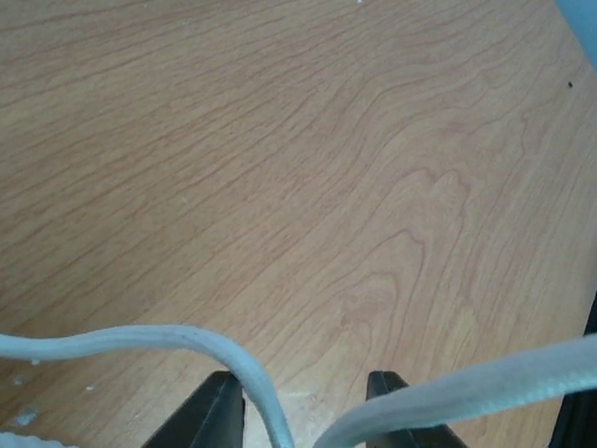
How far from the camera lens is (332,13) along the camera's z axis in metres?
0.248

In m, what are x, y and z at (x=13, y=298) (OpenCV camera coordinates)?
(-0.080, 0.021, 0.132)

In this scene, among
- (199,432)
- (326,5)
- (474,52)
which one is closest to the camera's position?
(199,432)

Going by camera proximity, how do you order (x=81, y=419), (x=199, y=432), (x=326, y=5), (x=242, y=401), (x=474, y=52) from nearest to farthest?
(x=199, y=432) < (x=242, y=401) < (x=81, y=419) < (x=326, y=5) < (x=474, y=52)

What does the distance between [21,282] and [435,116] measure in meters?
0.227

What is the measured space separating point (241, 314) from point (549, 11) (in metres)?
0.424

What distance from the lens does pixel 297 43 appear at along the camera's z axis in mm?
227

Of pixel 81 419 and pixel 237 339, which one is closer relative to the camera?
pixel 81 419

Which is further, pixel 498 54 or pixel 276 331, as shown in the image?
pixel 498 54

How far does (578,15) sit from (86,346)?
563mm

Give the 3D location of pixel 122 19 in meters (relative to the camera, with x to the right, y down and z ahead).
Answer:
(-0.066, -0.076, 0.177)

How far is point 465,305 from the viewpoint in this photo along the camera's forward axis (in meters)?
0.244

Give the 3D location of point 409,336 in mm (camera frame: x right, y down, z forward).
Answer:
(51, 52, 215)

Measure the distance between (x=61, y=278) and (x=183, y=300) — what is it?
0.126 ft

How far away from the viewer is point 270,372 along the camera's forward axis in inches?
6.71

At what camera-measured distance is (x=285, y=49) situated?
8.72 inches

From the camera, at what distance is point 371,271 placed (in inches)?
8.36

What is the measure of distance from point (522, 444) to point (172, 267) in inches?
8.06

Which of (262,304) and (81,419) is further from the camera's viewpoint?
(262,304)

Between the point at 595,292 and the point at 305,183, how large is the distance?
25.3 cm

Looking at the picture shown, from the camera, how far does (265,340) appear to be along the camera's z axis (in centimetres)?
17.3

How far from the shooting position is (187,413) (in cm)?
7.5

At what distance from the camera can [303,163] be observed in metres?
0.208
